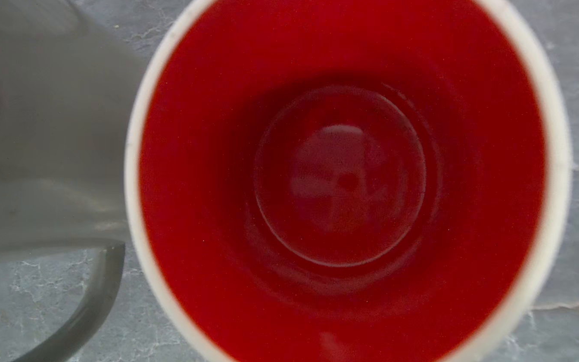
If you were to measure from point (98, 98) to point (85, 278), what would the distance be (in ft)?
0.436

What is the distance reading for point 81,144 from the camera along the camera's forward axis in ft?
0.242

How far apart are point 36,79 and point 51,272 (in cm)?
15.6

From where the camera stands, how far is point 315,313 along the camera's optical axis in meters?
0.084

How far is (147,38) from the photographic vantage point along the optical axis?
17.3 centimetres

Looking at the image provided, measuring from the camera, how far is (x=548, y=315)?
0.125m

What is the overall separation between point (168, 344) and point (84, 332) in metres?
0.048

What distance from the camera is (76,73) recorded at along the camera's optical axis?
7.1cm

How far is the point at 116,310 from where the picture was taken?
164 millimetres

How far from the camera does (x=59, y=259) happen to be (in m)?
0.173

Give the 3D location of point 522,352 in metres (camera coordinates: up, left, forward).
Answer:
(-0.068, -0.101, 0.126)

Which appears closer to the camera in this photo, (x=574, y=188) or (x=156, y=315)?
(x=574, y=188)

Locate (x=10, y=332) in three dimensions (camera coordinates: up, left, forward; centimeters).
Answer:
(-8.1, 16.1, 17.5)

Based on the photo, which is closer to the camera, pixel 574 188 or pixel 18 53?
pixel 18 53

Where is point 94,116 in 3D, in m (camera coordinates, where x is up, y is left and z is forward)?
(0.016, 0.051, 0.076)

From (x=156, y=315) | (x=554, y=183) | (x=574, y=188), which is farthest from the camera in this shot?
(x=156, y=315)

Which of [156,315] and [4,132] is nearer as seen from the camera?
[4,132]

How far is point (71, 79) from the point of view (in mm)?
70

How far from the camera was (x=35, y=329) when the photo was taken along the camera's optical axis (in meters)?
0.172

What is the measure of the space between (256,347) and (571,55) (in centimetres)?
17.7

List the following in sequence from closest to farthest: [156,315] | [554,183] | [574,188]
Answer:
1. [554,183]
2. [574,188]
3. [156,315]

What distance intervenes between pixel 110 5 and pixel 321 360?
0.218 m
